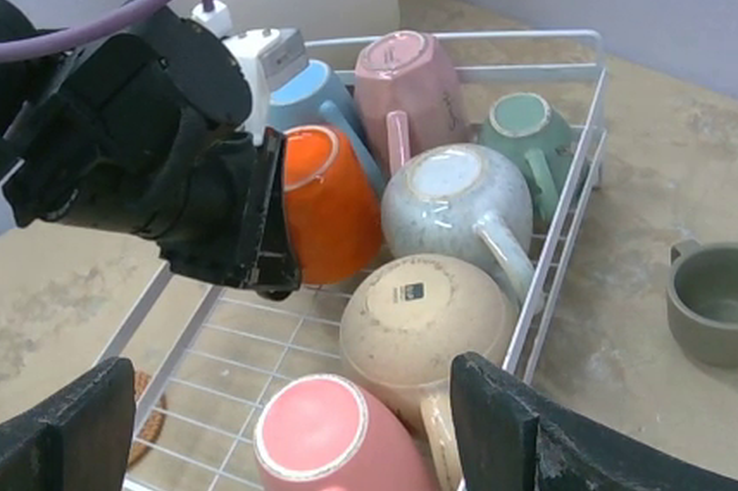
Checking: how far is the pink mug at 350,486 from the orange mug at 331,207 in m? Answer in JSON.

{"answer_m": 0.21}

The orange mug at 331,207 — real length in m? Answer in JSON.

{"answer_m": 0.11}

Tell me: the pink mug at 350,486 or the orange mug at 331,207, which is nearer the camera? Answer in JSON.

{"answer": "pink mug"}

